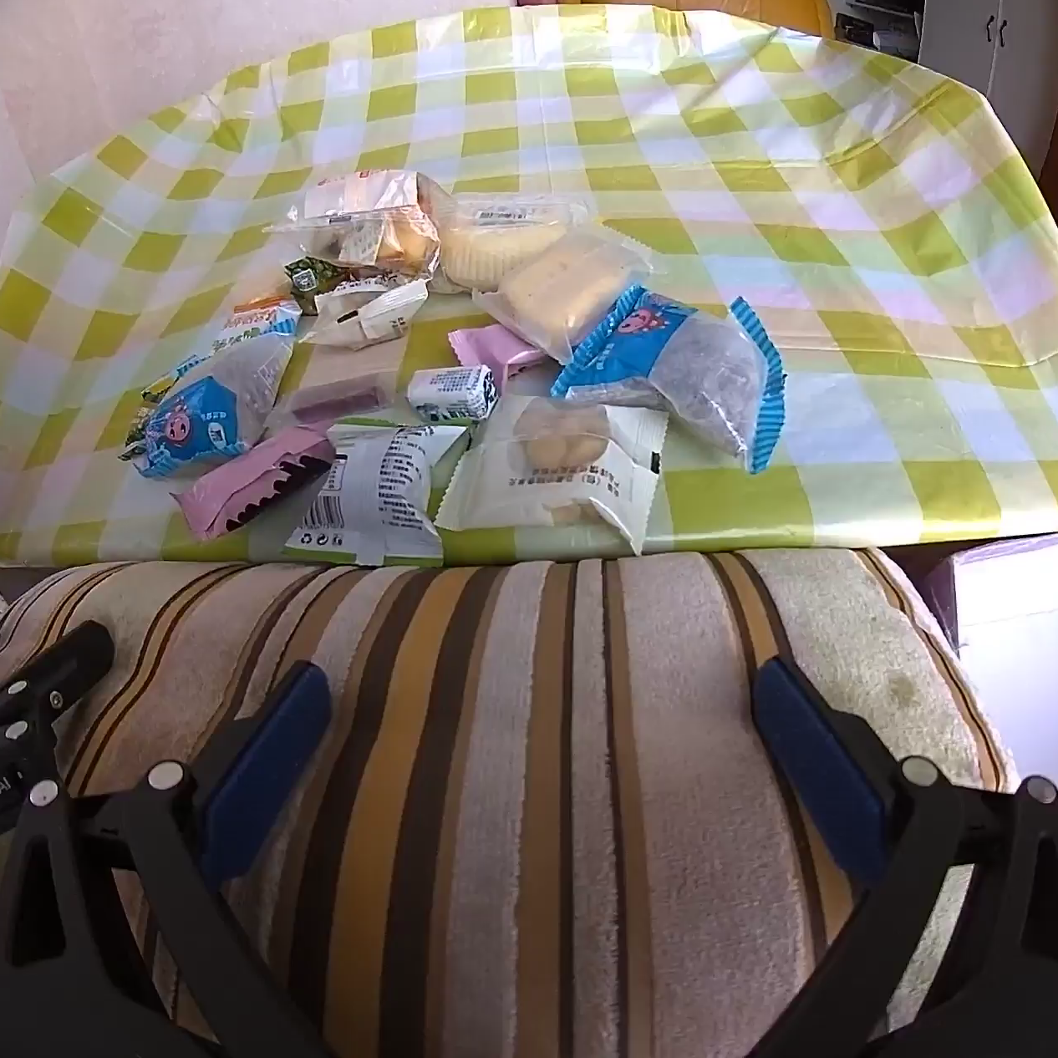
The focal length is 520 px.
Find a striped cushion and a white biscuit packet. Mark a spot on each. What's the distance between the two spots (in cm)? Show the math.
Striped cushion: pixel (542, 841), depth ≈ 8.0 cm
White biscuit packet: pixel (542, 464), depth ≈ 17.9 cm
Offset in the image plane ≈ 7.8 cm
Depth offset = 17.9 − 8.0 = 9.9 cm
Distance = √(offset in the image plane² + depth offset²) = √(7.8² + 9.9²) = 12.6 cm
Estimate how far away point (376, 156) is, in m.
0.42
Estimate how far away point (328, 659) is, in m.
0.12
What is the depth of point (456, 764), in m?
0.10
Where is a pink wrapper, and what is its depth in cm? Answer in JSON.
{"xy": [491, 347], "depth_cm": 20.6}
